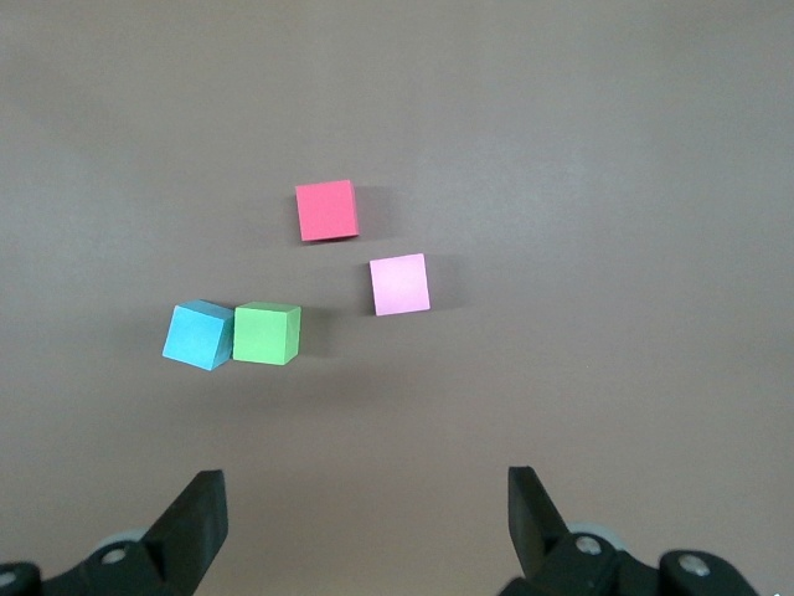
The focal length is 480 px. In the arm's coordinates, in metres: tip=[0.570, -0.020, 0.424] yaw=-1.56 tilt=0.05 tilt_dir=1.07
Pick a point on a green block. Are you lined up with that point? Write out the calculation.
Green block: at (266, 325)
Going straight down, the gripper lands at: (402, 316)
Offset right in the picture ≈ -0.149 m
Offset up in the picture ≈ -0.001 m
Picture right, in the arm's axes = (cos(yaw), sin(yaw)) = (cos(-1.56), sin(-1.56)) = (0.011, -1.000)
Picture up, in the arm's axes = (-sin(yaw), cos(yaw)) = (1.000, 0.011)
Move = offset right × picture right + offset up × picture up = -0.149 × (0.011, -1.000) + (-0.001) × (1.000, 0.011) = (-0.003, 0.149) m
New position = tip + move = (0.570, -0.020) + (-0.003, 0.149) = (0.567, 0.129) m
Distance to move = √((-0.003)² + 0.149²) = 0.149 m
Lined up (within 0.02 m)? 0.149 ≥ 0.02, so no
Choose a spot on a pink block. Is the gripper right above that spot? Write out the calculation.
Pink block: at (326, 204)
Going straight down, the gripper lands at: (402, 316)
Offset right in the picture ≈ -0.079 m
Offset up in the picture ≈ 0.131 m
Picture right, in the arm's axes = (cos(yaw), sin(yaw)) = (cos(-1.56), sin(-1.56)) = (0.011, -1.000)
Picture up, in the arm's axes = (-sin(yaw), cos(yaw)) = (1.000, 0.011)
Move = offset right × picture right + offset up × picture up = -0.079 × (0.011, -1.000) + 0.131 × (1.000, 0.011) = (0.130, 0.080) m
New position = tip + move = (0.570, -0.020) + (0.130, 0.080) = (0.700, 0.060) m
Distance to move = √(0.130² + 0.080²) = 0.153 m
Lined up (within 0.02 m)? 0.153 ≥ 0.02, so no
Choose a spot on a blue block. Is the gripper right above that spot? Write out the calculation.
Blue block: at (200, 338)
Going straight down, the gripper lands at: (402, 316)
Offset right in the picture ≈ -0.224 m
Offset up in the picture ≈ -0.015 m
Picture right, in the arm's axes = (cos(yaw), sin(yaw)) = (cos(-1.56), sin(-1.56)) = (0.011, -1.000)
Picture up, in the arm's axes = (-sin(yaw), cos(yaw)) = (1.000, 0.011)
Move = offset right × picture right + offset up × picture up = -0.224 × (0.011, -1.000) + (-0.015) × (1.000, 0.011) = (-0.017, 0.224) m
New position = tip + move = (0.570, -0.020) + (-0.017, 0.224) = (0.553, 0.204) m
Distance to move = √((-0.017)² + 0.224²) = 0.225 m
Lined up (within 0.02 m)? 0.225 ≥ 0.02, so no
